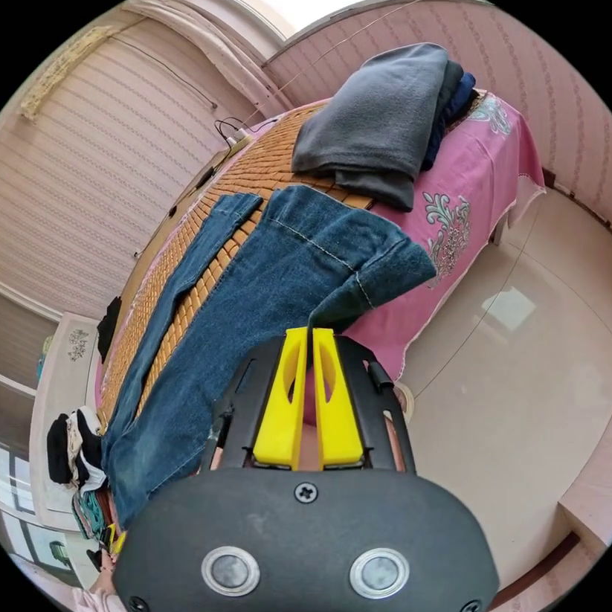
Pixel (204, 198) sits 79.9 cm from the camera.
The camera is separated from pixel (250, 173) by 57.1 cm.
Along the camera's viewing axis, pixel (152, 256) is 111.2 cm out.
